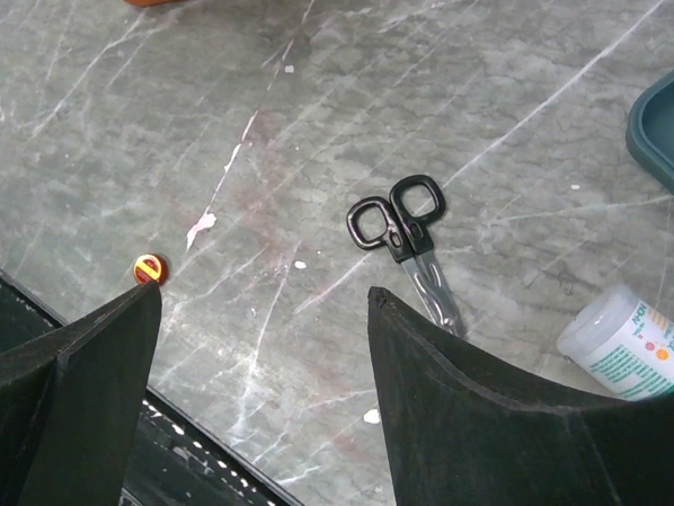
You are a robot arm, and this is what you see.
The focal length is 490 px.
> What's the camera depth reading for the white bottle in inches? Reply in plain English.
The distance from the camera to the white bottle is 8.7 in.
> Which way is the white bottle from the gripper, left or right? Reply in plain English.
In the photo, the white bottle is found to the right of the gripper.
